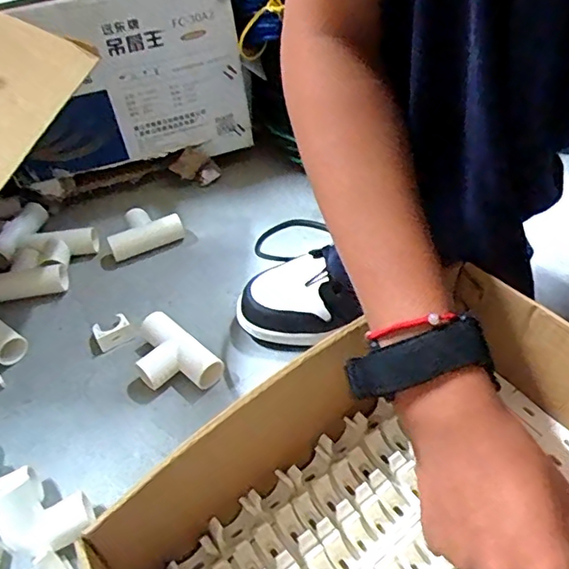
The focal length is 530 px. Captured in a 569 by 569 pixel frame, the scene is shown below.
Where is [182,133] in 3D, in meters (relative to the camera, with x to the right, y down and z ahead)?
(-0.123, -0.183, 0.639)

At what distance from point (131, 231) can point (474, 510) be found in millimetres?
449

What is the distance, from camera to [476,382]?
263 millimetres

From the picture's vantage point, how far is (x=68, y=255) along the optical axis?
585 mm

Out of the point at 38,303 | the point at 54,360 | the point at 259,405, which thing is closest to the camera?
the point at 259,405

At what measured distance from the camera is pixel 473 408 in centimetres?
26.3

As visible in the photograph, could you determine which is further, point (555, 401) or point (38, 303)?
point (38, 303)

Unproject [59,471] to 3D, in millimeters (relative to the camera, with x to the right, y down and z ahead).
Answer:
(-179, 148, 419)

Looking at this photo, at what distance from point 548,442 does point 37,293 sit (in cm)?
48.6

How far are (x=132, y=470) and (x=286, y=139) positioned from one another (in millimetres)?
429

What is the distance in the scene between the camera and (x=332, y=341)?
32.8 centimetres

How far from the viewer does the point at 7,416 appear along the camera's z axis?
0.46 meters

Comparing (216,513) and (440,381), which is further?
(216,513)

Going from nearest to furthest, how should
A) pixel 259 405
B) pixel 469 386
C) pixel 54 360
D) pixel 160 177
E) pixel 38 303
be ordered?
pixel 469 386
pixel 259 405
pixel 54 360
pixel 38 303
pixel 160 177

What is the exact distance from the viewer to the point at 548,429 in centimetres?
36.0

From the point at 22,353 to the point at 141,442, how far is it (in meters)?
0.16

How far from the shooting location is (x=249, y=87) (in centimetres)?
64.3

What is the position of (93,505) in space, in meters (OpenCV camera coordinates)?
(-0.142, 0.164, 0.394)

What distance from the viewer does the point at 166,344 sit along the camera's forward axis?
46.7 centimetres

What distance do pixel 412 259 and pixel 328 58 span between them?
0.382 feet

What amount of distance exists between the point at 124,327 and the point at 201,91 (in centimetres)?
29.8

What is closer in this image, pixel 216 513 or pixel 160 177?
pixel 216 513

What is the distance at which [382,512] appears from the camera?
1.184ft
